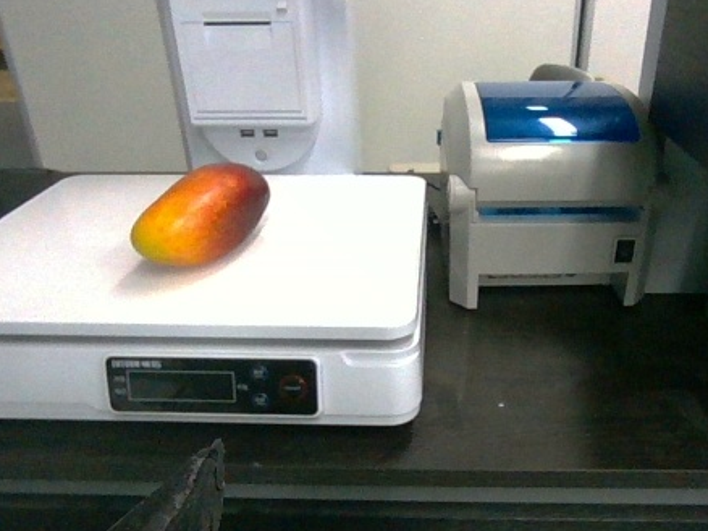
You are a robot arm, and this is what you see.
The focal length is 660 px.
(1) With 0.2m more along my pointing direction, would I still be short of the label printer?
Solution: yes
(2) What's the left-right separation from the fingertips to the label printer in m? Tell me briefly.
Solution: Probably 0.086m right.
